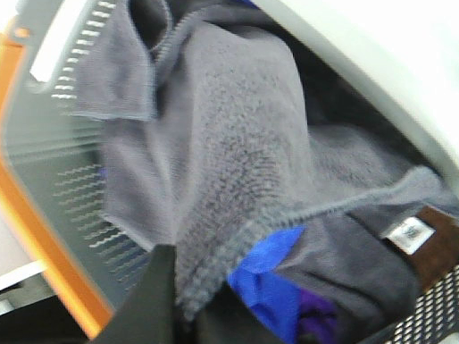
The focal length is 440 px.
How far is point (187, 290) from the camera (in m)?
0.09
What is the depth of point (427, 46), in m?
0.36
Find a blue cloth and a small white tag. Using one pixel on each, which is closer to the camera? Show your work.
Blue cloth: pixel (270, 296), depth ~ 43.0 cm
Small white tag: pixel (410, 234), depth ~ 35.0 cm
Compare the depths: 35.0 < 43.0
Answer: small white tag
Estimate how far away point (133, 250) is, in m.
0.43
